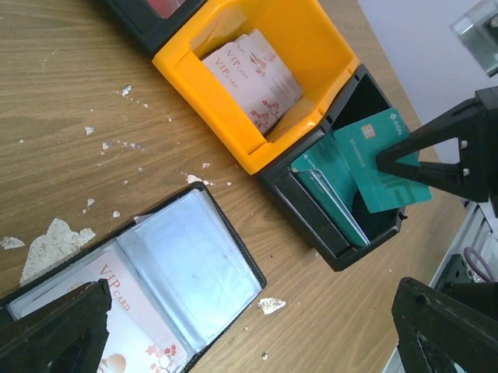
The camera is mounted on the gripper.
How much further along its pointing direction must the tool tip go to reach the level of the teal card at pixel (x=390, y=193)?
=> 16.5 cm or so.
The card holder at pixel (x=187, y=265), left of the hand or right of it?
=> Left!
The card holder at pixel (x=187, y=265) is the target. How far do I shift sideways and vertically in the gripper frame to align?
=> Move 4.4 cm to the left and 6.9 cm down.
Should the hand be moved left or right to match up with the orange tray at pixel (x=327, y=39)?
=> Looks like right.
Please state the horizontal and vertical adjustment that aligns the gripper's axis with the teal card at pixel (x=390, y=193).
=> To center the teal card at pixel (x=390, y=193) on the tool axis, the gripper moves 12.2 cm to the right and 4.4 cm down.
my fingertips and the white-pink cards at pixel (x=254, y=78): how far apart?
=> 25.4 cm in a straight line.
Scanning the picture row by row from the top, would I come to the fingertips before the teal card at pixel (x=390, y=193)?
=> No.
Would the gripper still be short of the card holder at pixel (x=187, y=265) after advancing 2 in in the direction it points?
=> yes
